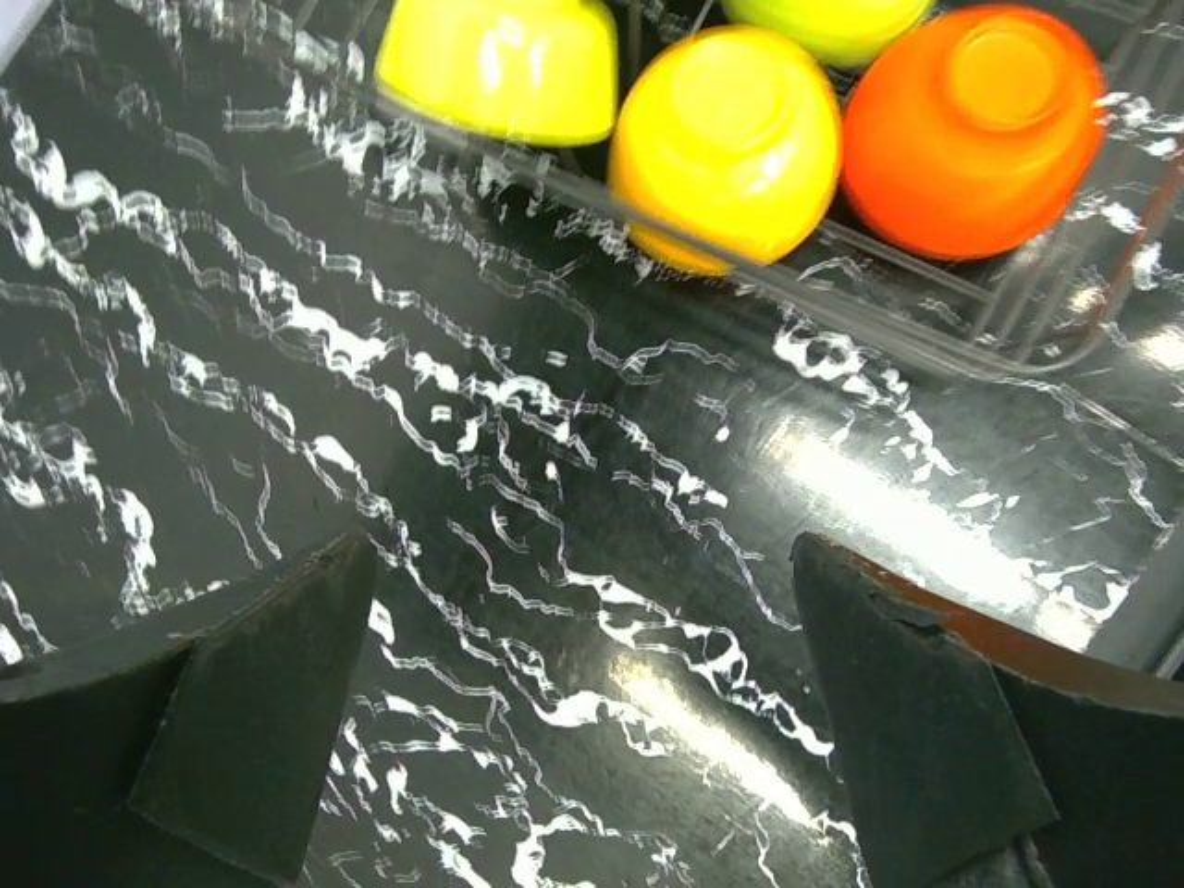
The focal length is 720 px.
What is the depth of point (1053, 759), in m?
0.067
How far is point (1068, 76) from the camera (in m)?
0.288
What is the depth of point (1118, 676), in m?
0.076
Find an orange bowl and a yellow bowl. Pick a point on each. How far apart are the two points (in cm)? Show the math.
Orange bowl: pixel (972, 124), depth ≈ 29.1 cm
Yellow bowl: pixel (504, 69), depth ≈ 29.2 cm
Gap in the image plane ≈ 19.2 cm
Depth gap = 29.2 - 29.1 = 0.1 cm
Total distance = √(gap in the image plane² + depth gap²) = √(19.2² + 0.1²) = 19.2 cm
